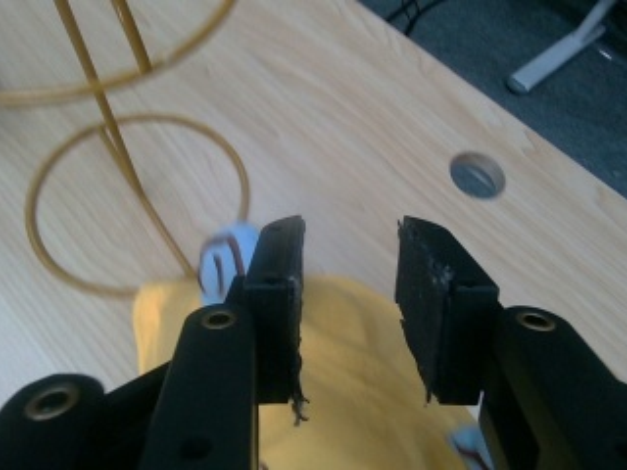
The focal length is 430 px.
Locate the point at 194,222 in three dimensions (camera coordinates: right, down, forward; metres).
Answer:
(-0.088, -0.010, 0.316)

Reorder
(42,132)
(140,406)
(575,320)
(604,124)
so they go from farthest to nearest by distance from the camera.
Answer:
(604,124) → (42,132) → (575,320) → (140,406)

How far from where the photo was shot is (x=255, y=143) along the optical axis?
354 millimetres

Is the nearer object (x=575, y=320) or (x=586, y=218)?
(x=575, y=320)

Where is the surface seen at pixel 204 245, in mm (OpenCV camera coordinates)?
(-79, 8, 308)

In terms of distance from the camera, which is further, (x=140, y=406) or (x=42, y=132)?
(x=42, y=132)

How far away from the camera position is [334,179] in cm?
34.7

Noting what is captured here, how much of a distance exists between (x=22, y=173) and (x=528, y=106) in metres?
1.328

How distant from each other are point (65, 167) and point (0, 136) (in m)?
0.062

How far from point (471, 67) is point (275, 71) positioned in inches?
44.65

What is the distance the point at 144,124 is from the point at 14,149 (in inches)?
3.90

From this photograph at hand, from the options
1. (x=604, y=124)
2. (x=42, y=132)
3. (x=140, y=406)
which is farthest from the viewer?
(x=604, y=124)

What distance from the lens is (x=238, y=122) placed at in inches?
14.29

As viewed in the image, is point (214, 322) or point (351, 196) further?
point (351, 196)

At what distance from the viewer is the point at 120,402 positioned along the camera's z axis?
0.198 ft

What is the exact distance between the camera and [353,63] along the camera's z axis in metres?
0.411

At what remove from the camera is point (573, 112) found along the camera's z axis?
4.199 ft

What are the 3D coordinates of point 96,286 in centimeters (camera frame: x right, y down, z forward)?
(-14.6, 3.5, 28.5)

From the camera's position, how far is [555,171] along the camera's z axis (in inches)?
14.89

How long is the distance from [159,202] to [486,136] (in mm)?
290

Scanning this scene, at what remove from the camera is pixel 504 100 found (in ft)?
4.177

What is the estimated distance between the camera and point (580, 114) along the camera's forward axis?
1.280m

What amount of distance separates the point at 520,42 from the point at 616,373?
4.626ft
